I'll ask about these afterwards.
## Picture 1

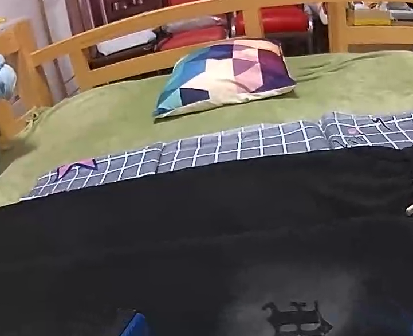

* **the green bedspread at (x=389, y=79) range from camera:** 85.7 cm.
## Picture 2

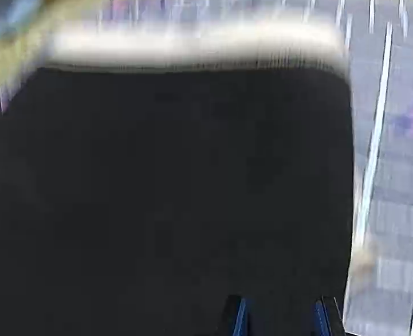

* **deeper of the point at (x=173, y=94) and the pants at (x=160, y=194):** The point at (x=173, y=94).
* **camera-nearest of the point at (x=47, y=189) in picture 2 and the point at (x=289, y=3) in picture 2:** The point at (x=47, y=189) in picture 2.
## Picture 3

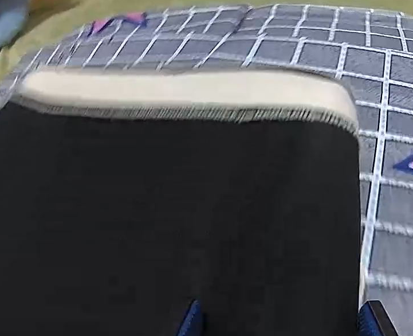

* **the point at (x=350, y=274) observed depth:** 11.7 cm.
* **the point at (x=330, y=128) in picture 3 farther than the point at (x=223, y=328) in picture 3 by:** 5.0 cm.
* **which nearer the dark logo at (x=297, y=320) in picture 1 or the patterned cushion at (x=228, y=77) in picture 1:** The dark logo.
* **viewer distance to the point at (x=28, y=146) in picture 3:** 22.1 cm.
